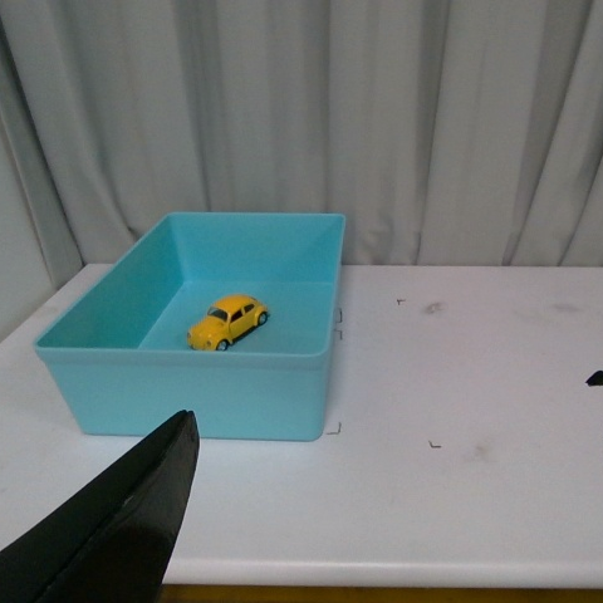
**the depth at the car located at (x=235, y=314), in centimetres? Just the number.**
54.0

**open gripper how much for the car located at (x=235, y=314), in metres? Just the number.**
0.046

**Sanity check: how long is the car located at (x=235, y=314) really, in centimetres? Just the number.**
9.1

